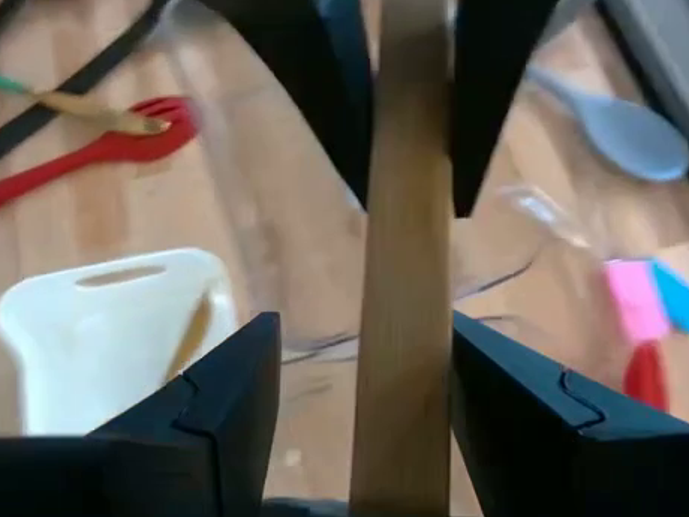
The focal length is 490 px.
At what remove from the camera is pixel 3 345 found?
1.129 feet

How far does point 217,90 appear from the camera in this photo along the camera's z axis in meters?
0.416

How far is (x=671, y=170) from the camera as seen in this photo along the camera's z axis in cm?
39.3

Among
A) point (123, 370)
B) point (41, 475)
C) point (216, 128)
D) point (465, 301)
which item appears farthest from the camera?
point (216, 128)

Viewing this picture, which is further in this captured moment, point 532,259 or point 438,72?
point 532,259

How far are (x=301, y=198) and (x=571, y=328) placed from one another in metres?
0.227

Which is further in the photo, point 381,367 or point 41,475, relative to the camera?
point 381,367

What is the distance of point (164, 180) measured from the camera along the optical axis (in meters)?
0.389

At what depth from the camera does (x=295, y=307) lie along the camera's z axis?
365 millimetres

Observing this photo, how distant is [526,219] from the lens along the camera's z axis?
39.6 centimetres

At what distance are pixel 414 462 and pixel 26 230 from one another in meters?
0.394

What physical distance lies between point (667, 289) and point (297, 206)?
289 millimetres

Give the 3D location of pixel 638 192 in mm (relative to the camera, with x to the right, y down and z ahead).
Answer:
(239, -54, 408)

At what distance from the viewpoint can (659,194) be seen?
0.408 meters

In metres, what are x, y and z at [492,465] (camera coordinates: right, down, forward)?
(0.025, 0.035, 0.083)

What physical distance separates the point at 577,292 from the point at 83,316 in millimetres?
362

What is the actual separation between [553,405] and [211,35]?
45.2cm

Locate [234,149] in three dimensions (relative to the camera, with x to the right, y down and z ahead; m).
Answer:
(-0.091, -0.091, 0.401)

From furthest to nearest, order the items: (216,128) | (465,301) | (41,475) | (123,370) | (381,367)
(216,128) → (465,301) → (123,370) → (381,367) → (41,475)

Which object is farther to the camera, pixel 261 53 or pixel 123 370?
pixel 123 370

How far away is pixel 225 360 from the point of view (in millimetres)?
80

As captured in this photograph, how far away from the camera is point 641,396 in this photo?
1.062 feet

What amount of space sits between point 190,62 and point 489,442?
1.401 ft
